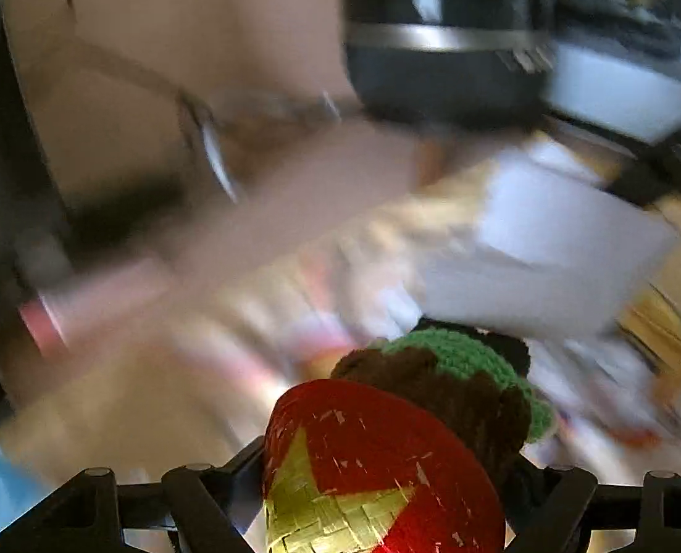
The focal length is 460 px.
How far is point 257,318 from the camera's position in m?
0.29

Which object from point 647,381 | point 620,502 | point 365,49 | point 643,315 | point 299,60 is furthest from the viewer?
point 299,60

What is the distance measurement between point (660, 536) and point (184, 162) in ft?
1.61

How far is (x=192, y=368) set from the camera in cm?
26.7

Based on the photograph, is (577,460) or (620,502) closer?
(620,502)

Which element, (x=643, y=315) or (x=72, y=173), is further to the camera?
(x=72, y=173)

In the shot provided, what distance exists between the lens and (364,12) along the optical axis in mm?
357

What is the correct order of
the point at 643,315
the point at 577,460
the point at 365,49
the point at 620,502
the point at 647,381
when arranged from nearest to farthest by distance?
the point at 620,502 → the point at 577,460 → the point at 647,381 → the point at 643,315 → the point at 365,49

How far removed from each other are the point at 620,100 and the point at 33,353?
2.008 feet

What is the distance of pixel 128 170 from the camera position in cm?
43.1

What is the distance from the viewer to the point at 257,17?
1.456 feet

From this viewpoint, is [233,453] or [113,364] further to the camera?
[113,364]

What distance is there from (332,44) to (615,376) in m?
0.47

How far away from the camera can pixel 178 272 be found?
1.158 feet

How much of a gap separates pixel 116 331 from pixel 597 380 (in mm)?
315

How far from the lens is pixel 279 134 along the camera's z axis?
0.47 m

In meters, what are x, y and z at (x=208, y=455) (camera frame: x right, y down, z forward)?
(-0.069, 0.089, 0.216)

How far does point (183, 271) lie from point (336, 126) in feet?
1.02

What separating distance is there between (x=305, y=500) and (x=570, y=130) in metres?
0.54

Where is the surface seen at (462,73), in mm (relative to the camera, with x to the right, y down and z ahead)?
(96, -170, 347)

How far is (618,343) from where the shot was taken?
0.776 ft

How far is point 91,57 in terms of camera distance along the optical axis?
1.162 ft

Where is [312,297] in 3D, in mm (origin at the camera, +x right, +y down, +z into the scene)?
(-18, 14, 306)
